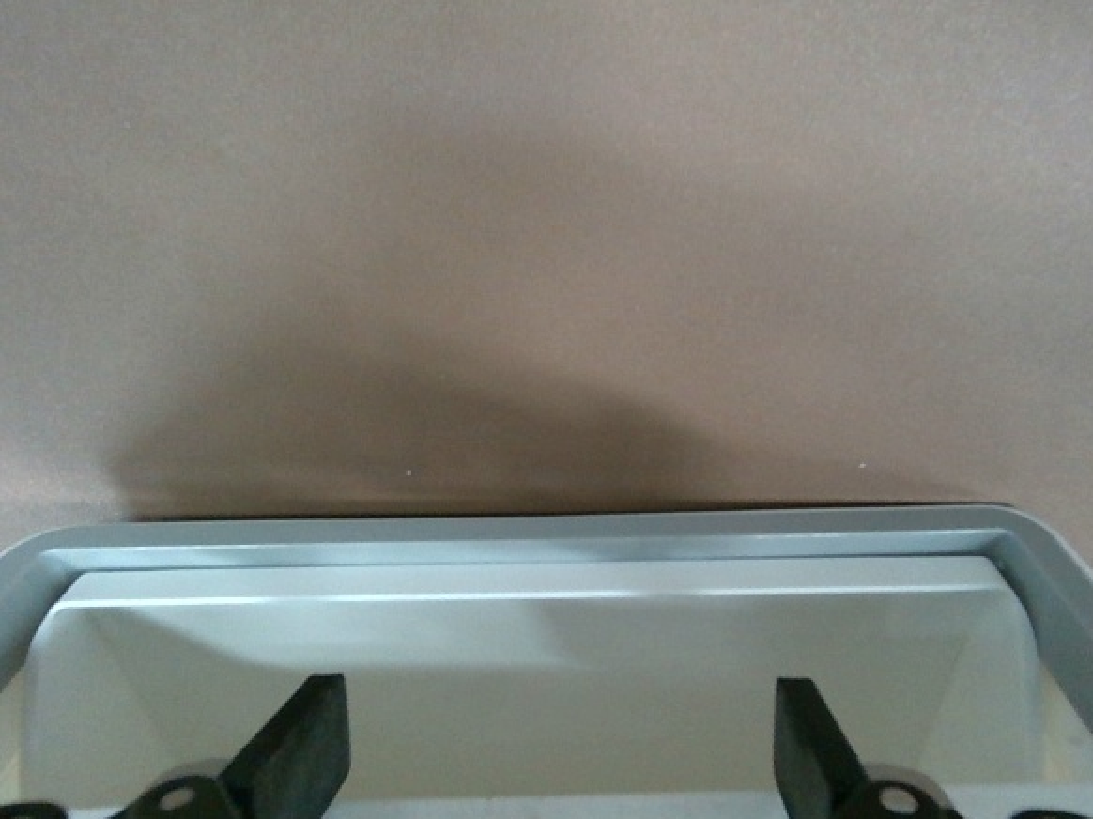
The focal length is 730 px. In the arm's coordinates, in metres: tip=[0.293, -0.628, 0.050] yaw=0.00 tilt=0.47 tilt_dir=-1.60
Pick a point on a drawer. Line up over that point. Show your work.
Drawer: pixel (545, 607)
Where the gripper would land: (568, 621)
Offset right in the picture ≈ -0.005 m
Offset up in the picture ≈ 0.006 m
Picture right, in the arm's axes = (cos(yaw), sin(yaw)) = (cos(0.00), sin(0.00)) = (1.000, 0.000)
Picture up, in the arm's axes = (-sin(yaw), cos(yaw)) = (0.000, 1.000)
Move = offset right * picture right + offset up * picture up = -0.005 * (1.000, 0.000) + 0.006 * (0.000, 1.000) = (-0.005, 0.006) m
Target = tip + move = (0.293, -0.628) + (-0.005, 0.006) = (0.288, -0.622) m
Distance to move = sqrt((-0.005)^2 + 0.006^2) = 0.008 m
Lined up before moving (within 0.02 m)? 0.008 < 0.02, so yes
